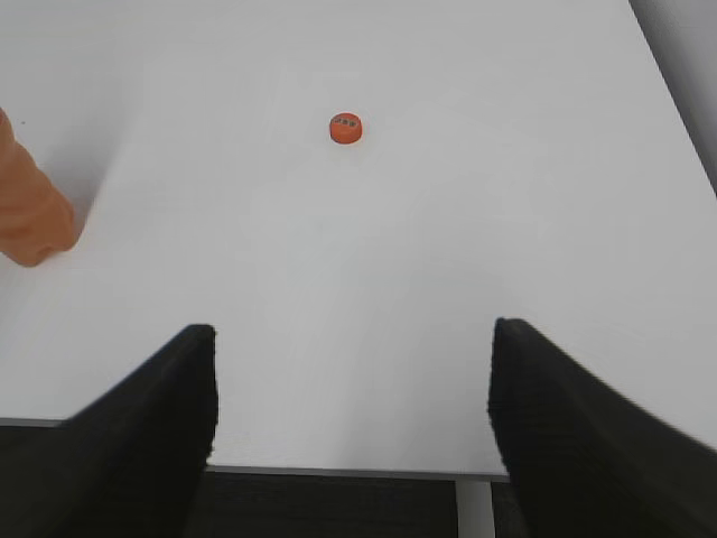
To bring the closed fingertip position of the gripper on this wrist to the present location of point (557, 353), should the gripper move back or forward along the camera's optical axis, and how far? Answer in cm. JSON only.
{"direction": "back", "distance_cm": 2.1}

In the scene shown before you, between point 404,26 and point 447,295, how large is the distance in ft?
1.112

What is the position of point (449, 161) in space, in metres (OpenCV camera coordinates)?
(0.078, -0.076, 0.482)

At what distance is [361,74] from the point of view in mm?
554

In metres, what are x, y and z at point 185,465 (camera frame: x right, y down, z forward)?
(-0.032, 0.040, 0.101)

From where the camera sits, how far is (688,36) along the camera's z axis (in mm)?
549

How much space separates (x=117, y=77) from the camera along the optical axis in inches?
22.08

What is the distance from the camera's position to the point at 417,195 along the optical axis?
0.461m

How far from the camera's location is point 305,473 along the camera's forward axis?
33.9 centimetres

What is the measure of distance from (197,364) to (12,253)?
38.0cm

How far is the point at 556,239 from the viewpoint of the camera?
1.416ft

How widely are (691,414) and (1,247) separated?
0.486m

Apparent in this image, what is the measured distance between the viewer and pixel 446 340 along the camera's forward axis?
0.384m

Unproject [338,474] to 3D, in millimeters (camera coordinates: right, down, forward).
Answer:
(-14, 138, 337)

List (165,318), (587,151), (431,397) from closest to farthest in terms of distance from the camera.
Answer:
1. (431,397)
2. (165,318)
3. (587,151)

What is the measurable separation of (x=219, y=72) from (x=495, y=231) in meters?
0.326

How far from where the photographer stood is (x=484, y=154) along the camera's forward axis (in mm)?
486

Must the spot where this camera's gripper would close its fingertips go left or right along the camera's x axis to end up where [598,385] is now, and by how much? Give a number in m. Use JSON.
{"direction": "right", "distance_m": 0.040}

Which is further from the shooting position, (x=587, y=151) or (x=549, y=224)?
(x=587, y=151)

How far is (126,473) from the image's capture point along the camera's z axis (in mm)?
77

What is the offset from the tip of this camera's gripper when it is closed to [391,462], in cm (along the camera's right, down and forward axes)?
(2.0, 10.5, 21.7)

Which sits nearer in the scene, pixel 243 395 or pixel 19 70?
pixel 243 395

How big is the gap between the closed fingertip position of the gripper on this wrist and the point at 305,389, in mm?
256

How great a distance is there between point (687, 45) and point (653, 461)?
0.605m

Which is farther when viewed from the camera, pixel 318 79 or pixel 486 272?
pixel 318 79

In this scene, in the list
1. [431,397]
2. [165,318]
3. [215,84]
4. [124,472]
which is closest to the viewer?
[124,472]

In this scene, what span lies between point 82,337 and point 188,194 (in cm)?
14.2
